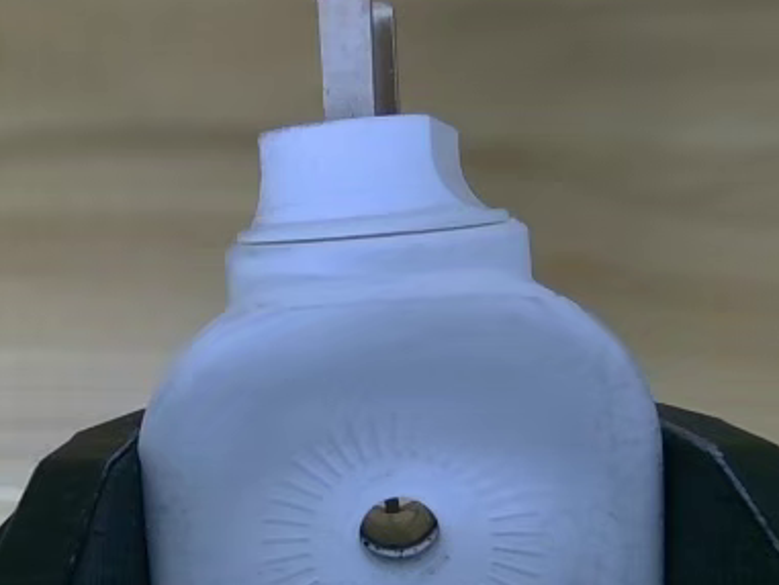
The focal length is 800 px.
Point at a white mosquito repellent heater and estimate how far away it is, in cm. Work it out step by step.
Location: (399, 541)
Edges: (157, 391), (635, 371)
Size in the image = sqrt((635 - 157)^2 + (391 - 371)^2) = 478 px
Physical size ≈ 5.0 cm
Distance = focal length * physical size / size in the image = 800 * 5.0 / 478 = 8.4 cm
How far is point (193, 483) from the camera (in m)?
0.085
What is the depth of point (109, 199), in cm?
16.5
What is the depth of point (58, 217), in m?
0.167
